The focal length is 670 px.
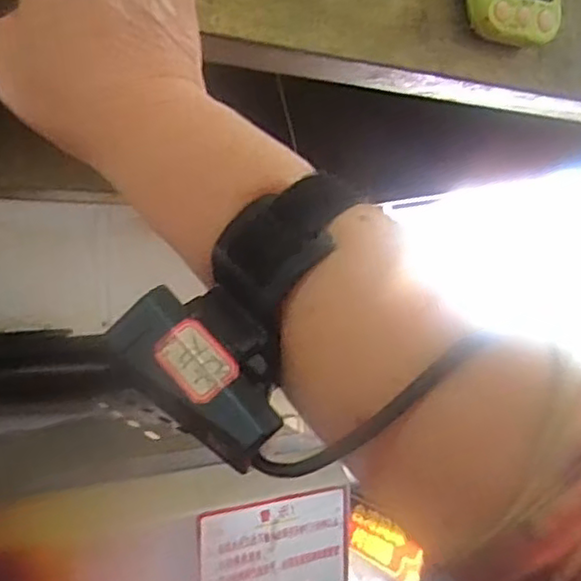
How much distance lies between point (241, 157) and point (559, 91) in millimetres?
383

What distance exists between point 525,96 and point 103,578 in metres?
0.467

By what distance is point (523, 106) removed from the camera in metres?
0.536

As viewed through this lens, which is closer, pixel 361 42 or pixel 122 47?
pixel 122 47

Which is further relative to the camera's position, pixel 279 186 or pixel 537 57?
pixel 537 57

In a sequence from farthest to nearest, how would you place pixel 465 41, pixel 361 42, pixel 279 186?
pixel 465 41 → pixel 361 42 → pixel 279 186

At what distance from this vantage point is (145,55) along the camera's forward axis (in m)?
0.263

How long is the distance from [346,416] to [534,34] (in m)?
0.364

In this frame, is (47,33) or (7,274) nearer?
(47,33)

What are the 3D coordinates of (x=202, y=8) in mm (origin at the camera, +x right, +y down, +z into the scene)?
(-50, -159, 375)

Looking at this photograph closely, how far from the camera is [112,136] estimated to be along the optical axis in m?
0.262

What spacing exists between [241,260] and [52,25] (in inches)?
4.84

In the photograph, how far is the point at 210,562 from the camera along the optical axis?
1.595 feet

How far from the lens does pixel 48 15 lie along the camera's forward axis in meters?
0.260

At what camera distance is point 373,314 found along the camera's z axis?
21.8cm

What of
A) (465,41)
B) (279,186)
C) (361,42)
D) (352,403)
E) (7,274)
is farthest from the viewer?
(7,274)

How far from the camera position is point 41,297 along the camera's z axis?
1.251 meters

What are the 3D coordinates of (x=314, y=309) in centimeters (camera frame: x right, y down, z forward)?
(0.8, 0.6, 22.6)

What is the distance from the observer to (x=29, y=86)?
0.273 m

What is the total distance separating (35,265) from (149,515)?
888 millimetres

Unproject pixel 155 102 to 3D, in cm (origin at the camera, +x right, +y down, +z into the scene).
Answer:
(-5.2, -7.3, 25.8)

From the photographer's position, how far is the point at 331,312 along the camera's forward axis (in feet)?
0.733

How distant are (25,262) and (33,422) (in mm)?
724
